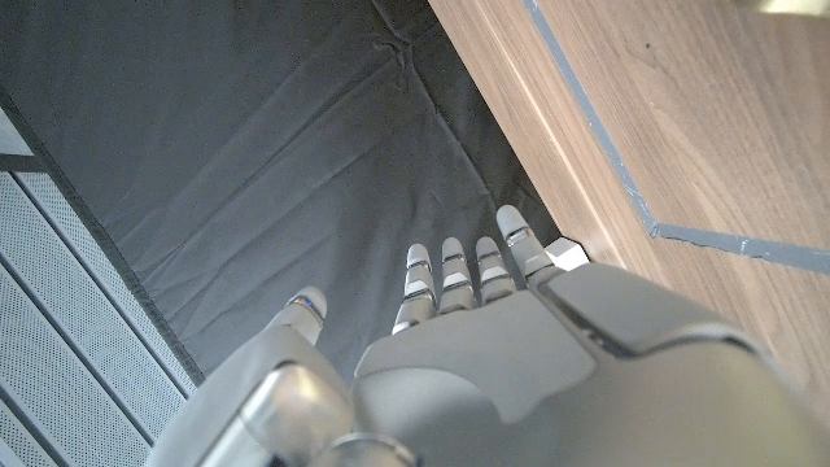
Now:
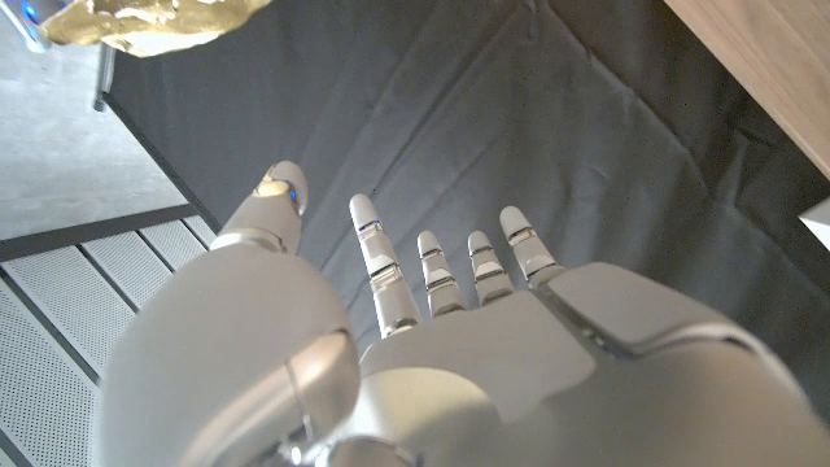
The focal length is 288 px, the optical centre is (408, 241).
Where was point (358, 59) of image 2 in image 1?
[258, 54]
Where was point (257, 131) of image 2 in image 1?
[138, 88]
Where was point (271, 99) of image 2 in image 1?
[162, 61]
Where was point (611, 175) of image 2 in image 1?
[443, 201]
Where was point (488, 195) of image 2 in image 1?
[354, 198]
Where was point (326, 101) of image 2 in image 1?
[220, 81]
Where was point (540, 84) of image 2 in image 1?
[402, 121]
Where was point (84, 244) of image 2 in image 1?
out of view
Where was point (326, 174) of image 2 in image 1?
[208, 147]
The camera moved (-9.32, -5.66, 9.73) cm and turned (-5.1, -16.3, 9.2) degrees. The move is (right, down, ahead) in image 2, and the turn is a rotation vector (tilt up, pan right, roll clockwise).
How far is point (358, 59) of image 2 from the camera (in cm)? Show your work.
Same point in image 1: (258, 54)
Lens distortion: small, but non-square pixels can throw off triangulation
Estimated depth ≈ 49.2 cm
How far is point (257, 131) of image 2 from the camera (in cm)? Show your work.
Same point in image 1: (138, 88)
Lens distortion: small, but non-square pixels can throw off triangulation
Estimated depth ≈ 60.3 cm
